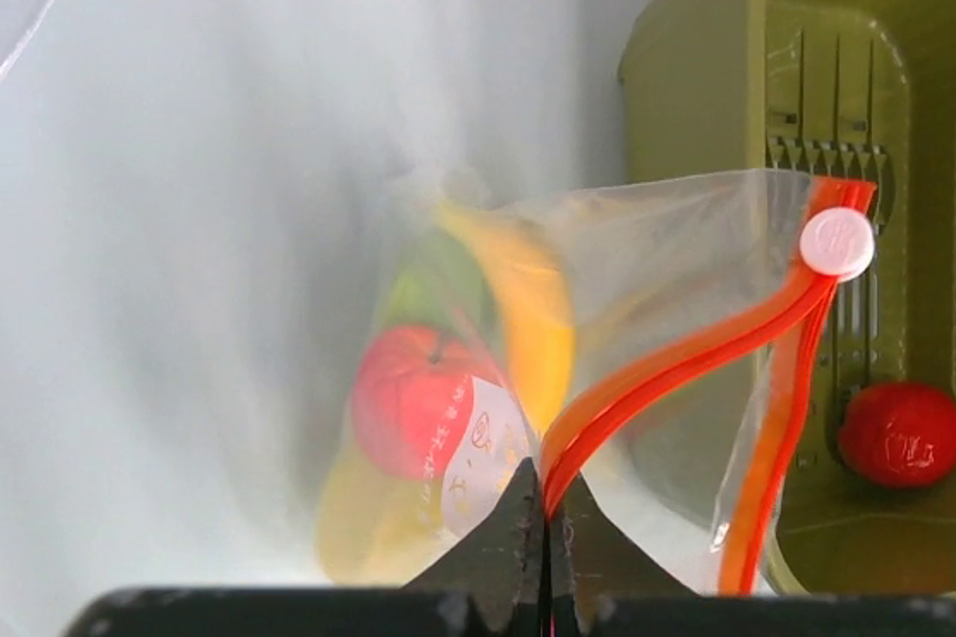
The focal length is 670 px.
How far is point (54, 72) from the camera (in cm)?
30.9
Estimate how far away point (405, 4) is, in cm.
37.0
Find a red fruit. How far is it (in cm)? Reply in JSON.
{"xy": [901, 431], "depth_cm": 43.1}
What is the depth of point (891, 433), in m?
0.43
